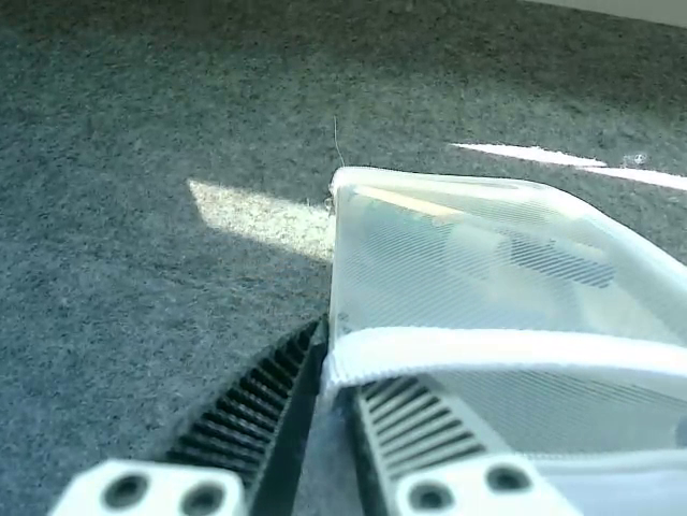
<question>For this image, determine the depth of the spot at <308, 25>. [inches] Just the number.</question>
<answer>14.5</answer>
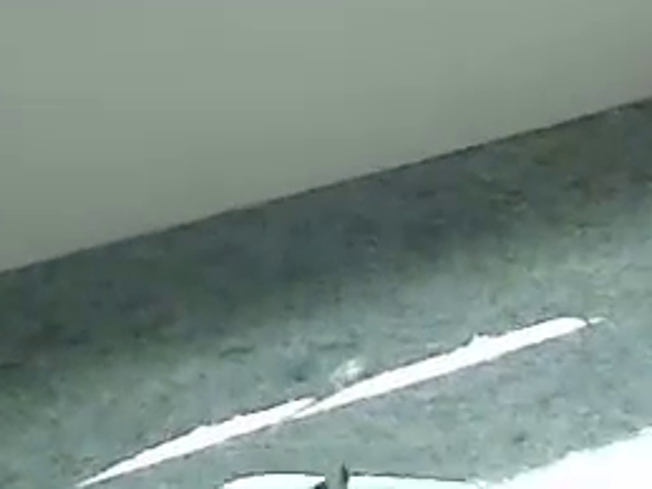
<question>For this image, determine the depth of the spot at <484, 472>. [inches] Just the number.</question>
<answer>15.5</answer>
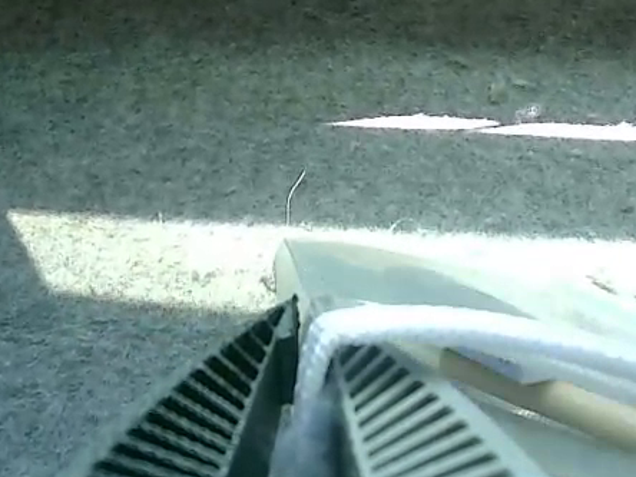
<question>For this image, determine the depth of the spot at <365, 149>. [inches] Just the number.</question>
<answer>13.8</answer>
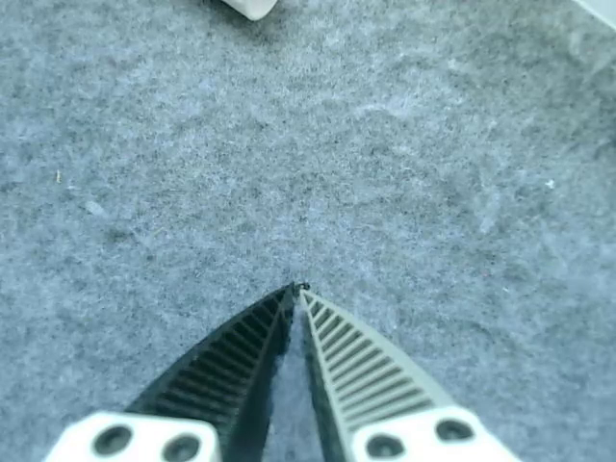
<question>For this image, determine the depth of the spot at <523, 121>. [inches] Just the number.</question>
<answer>5.2</answer>
